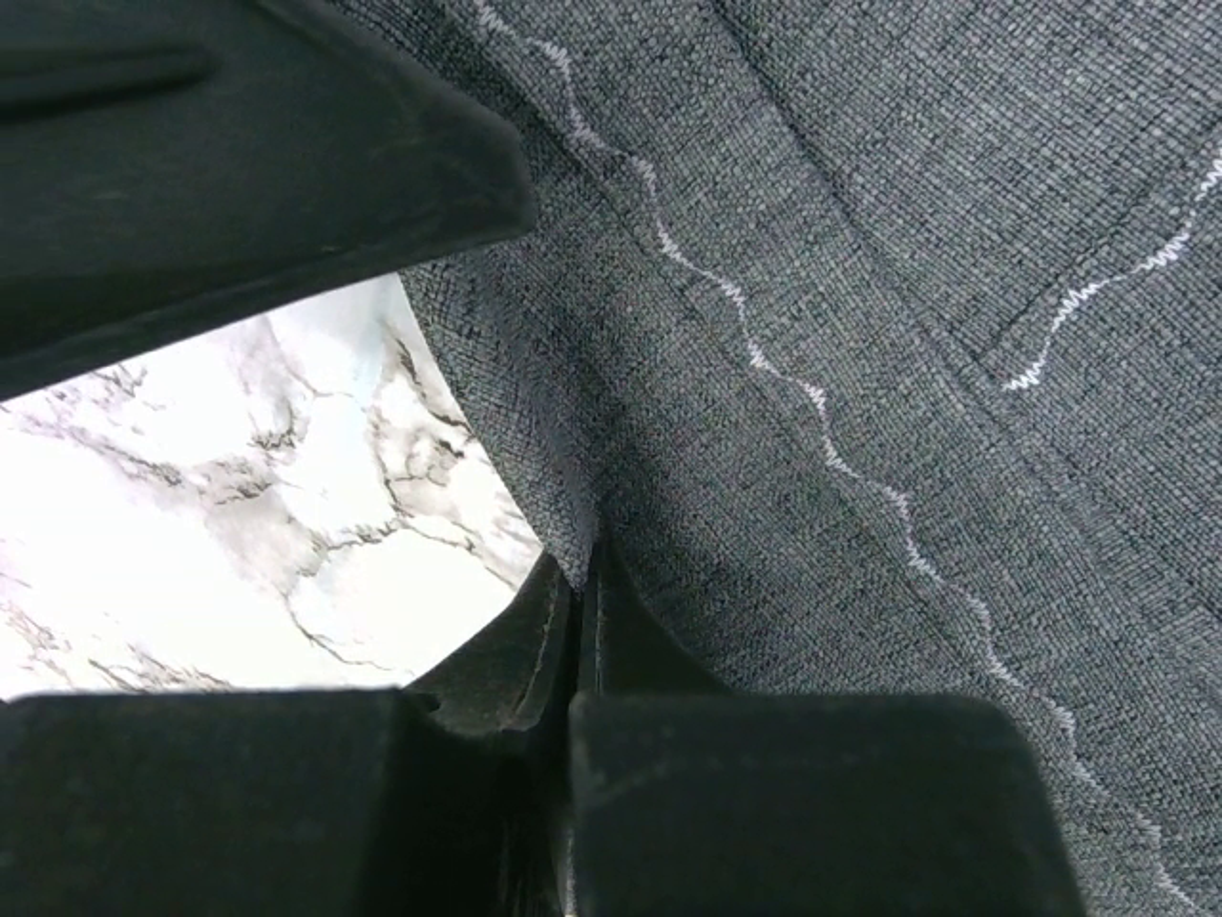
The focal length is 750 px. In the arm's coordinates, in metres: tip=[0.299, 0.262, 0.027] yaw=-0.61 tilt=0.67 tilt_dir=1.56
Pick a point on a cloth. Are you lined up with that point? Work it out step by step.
Cloth: pixel (850, 329)
Where the gripper would land if lowered vertically: (599, 548)
Error right in the picture: about 0.046 m
Error up in the picture: about 0.048 m
Picture right, in the arm's axes = (cos(yaw), sin(yaw)) = (cos(-0.61), sin(-0.61)) = (0.820, -0.573)
Picture up, in the arm's axes = (-sin(yaw), cos(yaw)) = (0.573, 0.820)
Move = error right * picture right + error up * picture up = 0.046 * (0.820, -0.573) + 0.048 * (0.573, 0.820) = (0.065, 0.013) m
Goal = tip + move = (0.299, 0.262) + (0.065, 0.013) = (0.364, 0.275) m
Length of the move = sqrt(0.065^2 + 0.013^2) = 0.066 m
Lined up (within 0.02 m)? 0.066 >= 0.02, so no
